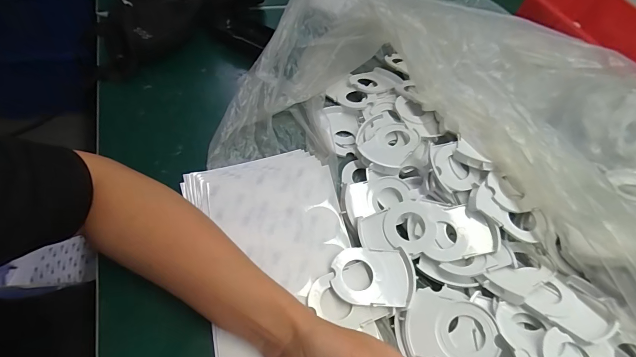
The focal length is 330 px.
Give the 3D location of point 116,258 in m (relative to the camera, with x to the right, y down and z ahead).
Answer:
(-0.173, 0.069, 0.283)

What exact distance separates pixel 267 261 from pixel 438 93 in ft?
0.94

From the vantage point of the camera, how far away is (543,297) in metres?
0.30

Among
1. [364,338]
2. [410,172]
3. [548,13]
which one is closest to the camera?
[364,338]

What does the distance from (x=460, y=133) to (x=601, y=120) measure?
17.1cm

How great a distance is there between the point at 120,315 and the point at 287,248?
0.16 m

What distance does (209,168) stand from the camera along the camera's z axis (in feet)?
1.23

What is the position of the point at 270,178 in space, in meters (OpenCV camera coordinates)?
(-0.054, 0.000, 0.375)

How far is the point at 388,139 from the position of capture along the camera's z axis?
0.42 m

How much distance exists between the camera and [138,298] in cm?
29.4

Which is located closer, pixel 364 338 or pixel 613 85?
pixel 364 338

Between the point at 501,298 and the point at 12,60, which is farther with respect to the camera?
the point at 12,60

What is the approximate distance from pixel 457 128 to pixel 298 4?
10.34 inches

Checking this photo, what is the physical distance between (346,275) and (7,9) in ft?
4.45

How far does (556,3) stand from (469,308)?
637mm

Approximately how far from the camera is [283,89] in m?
0.42

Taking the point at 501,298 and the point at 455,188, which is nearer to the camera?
the point at 501,298

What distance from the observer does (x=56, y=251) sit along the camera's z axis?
20.70 inches

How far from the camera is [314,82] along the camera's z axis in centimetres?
44.7

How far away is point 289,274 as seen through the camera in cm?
31.9

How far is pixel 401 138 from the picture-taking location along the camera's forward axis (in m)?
0.42

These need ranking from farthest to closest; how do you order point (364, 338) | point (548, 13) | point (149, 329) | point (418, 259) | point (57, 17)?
point (57, 17), point (548, 13), point (418, 259), point (149, 329), point (364, 338)

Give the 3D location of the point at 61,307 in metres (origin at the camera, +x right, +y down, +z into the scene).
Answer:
(-0.312, 0.157, 0.401)
